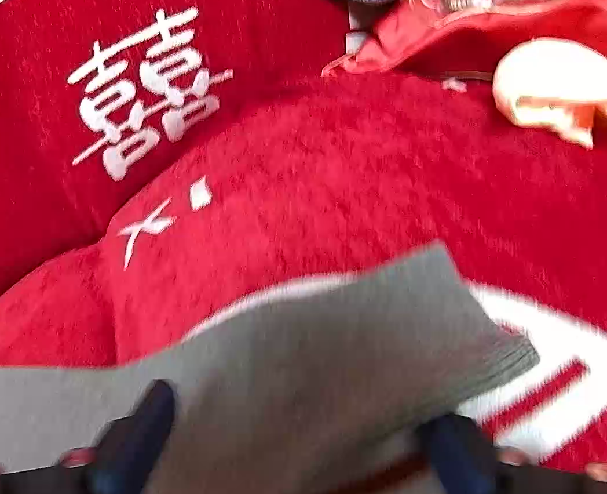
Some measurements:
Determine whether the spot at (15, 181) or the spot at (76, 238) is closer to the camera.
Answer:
the spot at (15, 181)
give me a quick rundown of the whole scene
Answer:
A grey piece of cloth, which looks like part of a garment, lies across plush red fabric with white designs, including a double happiness character at upper left. A pale orange rounded object and a shiny red item sit near the top right. Two dark, blurry gripper fingers show at the bottom edge.
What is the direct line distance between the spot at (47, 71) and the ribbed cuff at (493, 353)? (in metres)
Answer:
roughly 0.418 m
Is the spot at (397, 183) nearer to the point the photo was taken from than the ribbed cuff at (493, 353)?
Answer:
nope
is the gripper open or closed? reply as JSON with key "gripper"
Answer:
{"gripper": "open"}
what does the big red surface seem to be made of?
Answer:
soft plush fabric
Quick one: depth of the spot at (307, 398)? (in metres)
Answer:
roughly 0.124 m
